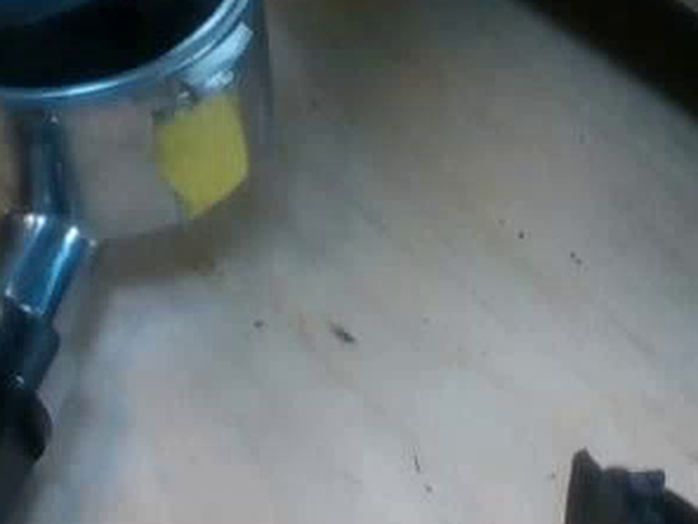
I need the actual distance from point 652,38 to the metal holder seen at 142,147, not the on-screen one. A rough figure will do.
~11 centimeters
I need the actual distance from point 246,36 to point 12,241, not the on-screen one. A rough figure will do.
~5 centimeters
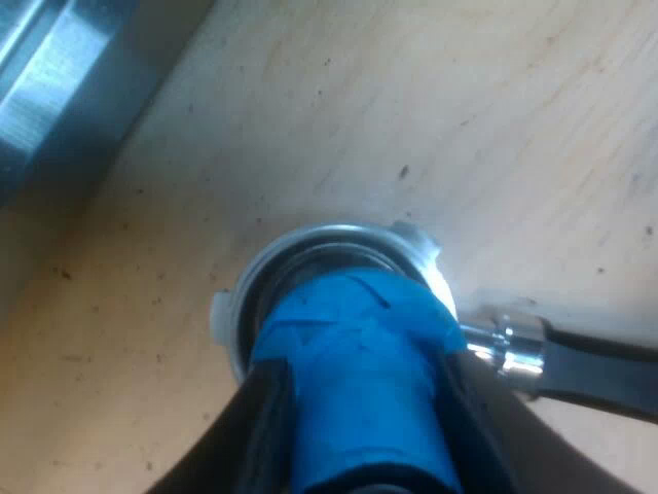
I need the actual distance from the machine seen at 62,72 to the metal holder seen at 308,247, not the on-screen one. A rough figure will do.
~7 centimeters
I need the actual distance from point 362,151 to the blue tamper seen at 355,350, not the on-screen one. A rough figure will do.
~10 centimeters
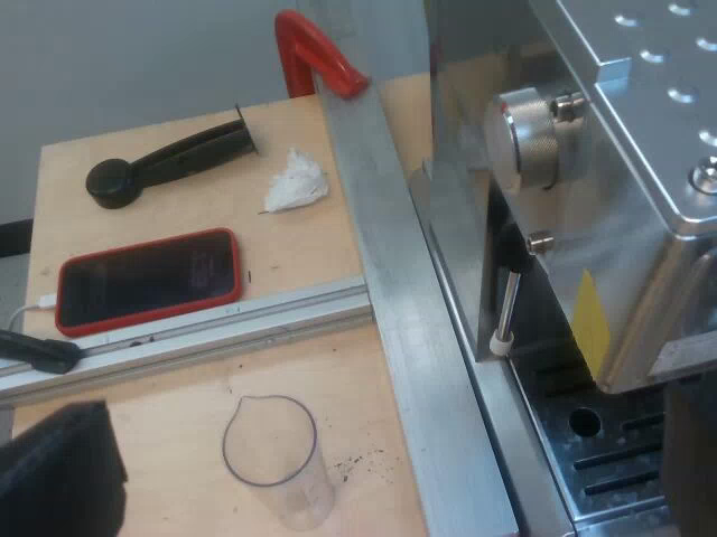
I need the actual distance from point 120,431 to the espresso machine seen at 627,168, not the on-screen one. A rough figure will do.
~44 centimeters
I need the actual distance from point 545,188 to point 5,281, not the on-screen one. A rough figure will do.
~139 centimeters
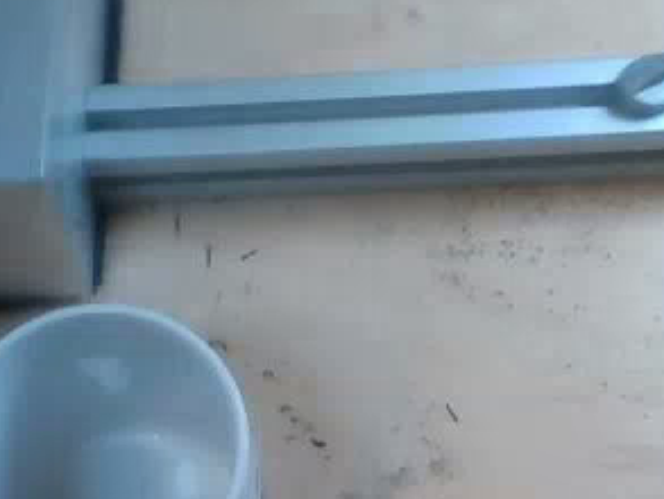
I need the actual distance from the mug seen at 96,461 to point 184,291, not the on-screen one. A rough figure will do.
~7 centimeters
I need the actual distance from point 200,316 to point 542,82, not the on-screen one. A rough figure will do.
~14 centimeters
